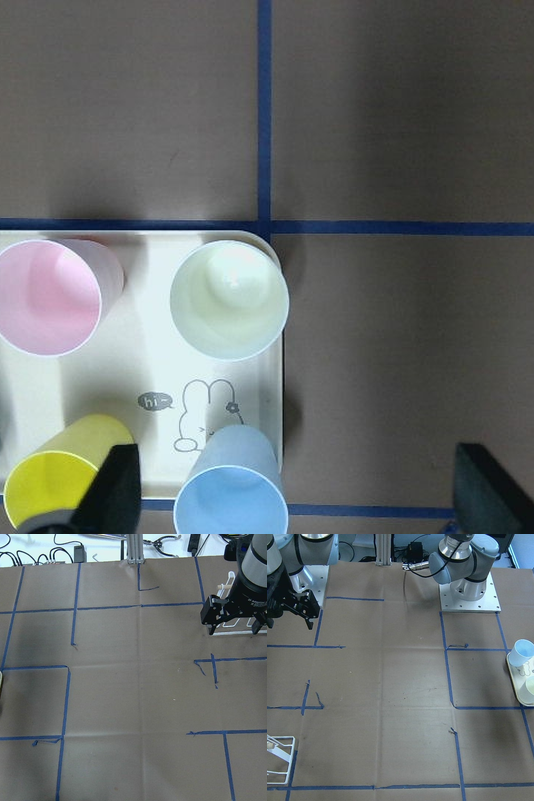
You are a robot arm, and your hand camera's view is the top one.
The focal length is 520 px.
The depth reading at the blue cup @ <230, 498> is 41.3 cm.
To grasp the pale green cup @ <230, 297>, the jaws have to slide left.
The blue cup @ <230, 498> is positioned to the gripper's left.
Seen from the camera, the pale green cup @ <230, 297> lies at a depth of 40.7 cm.
